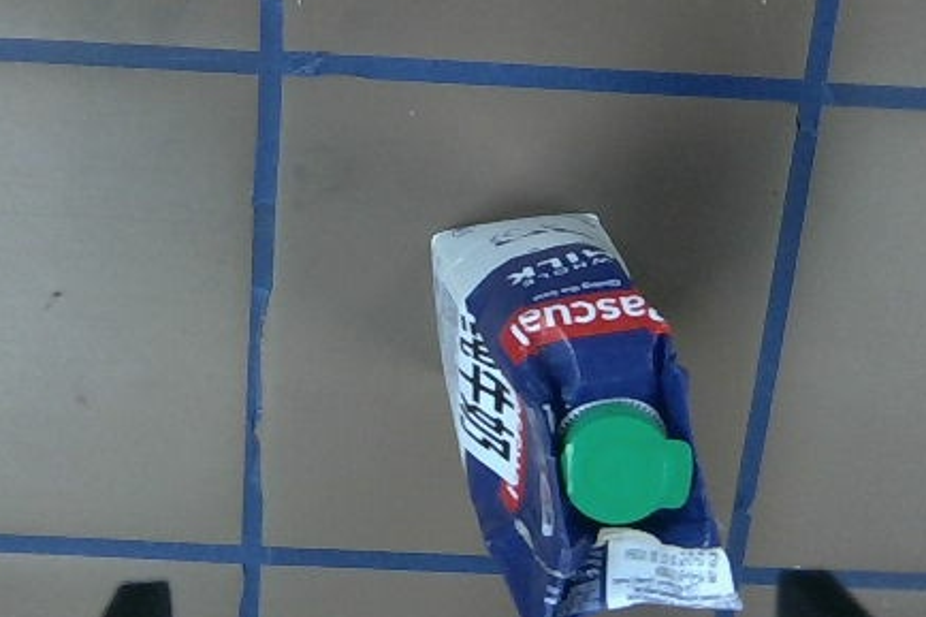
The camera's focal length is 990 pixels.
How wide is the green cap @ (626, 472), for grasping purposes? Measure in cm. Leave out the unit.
3.5
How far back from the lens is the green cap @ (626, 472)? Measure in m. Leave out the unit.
0.267
